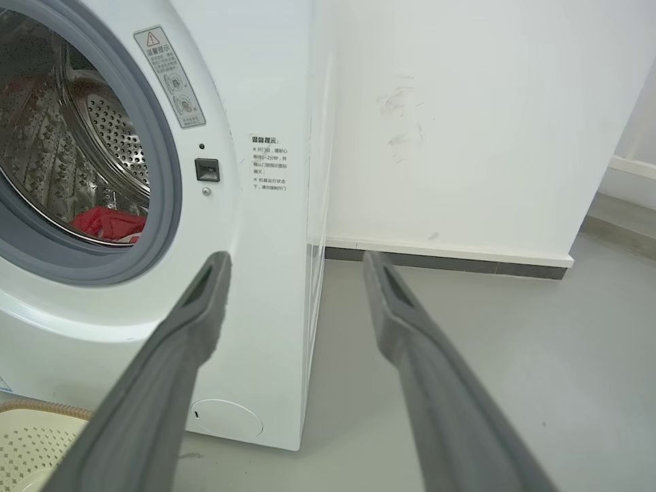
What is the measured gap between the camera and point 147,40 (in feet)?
0.848

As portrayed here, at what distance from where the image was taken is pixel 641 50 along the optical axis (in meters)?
0.738

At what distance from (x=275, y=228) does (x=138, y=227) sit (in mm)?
412

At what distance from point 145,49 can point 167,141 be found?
77 millimetres

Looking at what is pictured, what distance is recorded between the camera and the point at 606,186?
140.2cm

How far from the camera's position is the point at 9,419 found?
0.422 metres

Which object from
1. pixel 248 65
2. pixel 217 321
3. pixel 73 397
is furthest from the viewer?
pixel 73 397

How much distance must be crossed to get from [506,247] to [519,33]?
524 millimetres

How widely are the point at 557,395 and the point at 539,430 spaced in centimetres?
10.1

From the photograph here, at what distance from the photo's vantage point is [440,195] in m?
0.924

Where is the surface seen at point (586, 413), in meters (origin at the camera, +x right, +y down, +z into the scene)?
(0.472, 0.307, 0.647)

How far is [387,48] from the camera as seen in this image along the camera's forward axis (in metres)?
0.763

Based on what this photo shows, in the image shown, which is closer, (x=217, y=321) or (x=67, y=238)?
(x=217, y=321)

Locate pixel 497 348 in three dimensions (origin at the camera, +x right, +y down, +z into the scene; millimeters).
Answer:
(371, 227, 779)

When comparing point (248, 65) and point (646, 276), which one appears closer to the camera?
point (248, 65)

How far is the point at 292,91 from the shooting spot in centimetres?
25.6

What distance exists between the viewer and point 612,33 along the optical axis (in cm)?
72.4

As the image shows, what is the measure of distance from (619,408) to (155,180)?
874 mm

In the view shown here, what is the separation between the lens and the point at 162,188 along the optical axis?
12.79 inches

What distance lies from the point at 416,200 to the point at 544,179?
30.8cm

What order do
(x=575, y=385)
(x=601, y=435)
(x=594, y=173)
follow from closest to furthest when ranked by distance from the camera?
(x=601, y=435)
(x=575, y=385)
(x=594, y=173)

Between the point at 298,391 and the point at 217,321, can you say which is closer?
the point at 217,321

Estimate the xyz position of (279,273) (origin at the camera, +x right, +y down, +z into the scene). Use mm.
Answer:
(-51, 29, 348)
